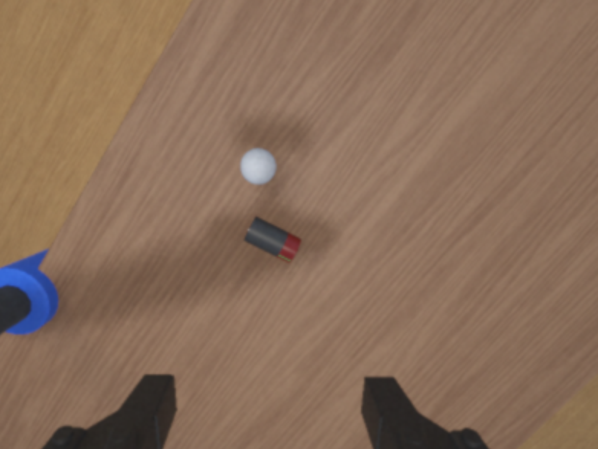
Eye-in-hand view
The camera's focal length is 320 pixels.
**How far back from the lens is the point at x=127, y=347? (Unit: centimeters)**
41.6

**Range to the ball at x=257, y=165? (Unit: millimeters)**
340

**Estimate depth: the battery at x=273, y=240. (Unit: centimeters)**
36.5

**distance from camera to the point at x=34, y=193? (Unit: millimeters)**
1155

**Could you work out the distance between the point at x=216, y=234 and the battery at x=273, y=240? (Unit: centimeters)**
7.8

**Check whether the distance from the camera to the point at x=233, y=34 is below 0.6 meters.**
yes

